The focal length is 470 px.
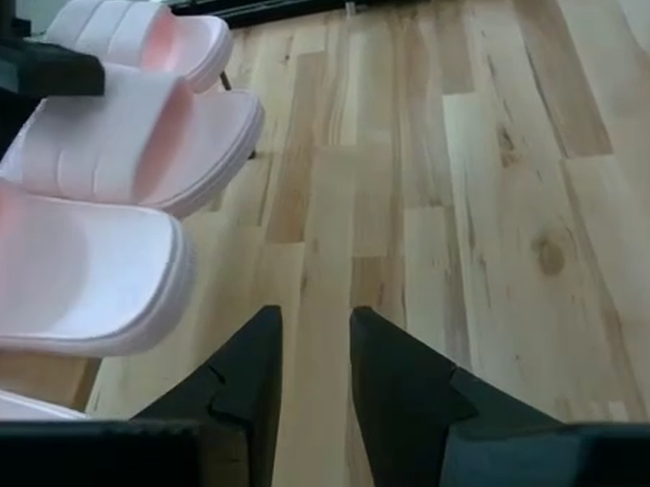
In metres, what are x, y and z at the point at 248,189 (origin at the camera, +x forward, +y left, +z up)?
(0.492, 0.082, 0.057)

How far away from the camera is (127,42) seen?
1.013 ft

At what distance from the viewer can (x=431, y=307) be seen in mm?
378

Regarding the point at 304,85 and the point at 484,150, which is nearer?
the point at 484,150

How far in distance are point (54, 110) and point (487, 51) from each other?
462mm

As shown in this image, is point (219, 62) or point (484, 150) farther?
point (484, 150)

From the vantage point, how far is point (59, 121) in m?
0.257

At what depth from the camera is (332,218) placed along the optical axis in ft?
1.471

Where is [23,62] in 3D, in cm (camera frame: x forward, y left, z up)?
(22.1, 15.2, 9.1)

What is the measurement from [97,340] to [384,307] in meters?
0.238

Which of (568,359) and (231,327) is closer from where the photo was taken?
(568,359)

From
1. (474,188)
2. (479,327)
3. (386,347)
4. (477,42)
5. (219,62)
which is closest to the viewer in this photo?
(386,347)

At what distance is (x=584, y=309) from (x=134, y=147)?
1.075 ft

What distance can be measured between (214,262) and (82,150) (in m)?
0.207

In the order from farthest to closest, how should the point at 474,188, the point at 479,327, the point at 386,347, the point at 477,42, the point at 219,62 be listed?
the point at 477,42
the point at 474,188
the point at 479,327
the point at 219,62
the point at 386,347

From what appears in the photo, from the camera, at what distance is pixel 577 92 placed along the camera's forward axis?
478 mm

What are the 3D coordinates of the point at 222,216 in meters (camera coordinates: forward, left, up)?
(0.478, 0.107, 0.028)

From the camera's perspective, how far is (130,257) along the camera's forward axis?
0.740 ft

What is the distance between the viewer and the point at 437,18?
59.7 centimetres

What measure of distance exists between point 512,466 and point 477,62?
0.556m

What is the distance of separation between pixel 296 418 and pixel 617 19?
0.527 metres

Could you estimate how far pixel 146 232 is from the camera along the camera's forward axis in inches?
9.15

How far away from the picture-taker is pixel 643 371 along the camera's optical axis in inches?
12.80
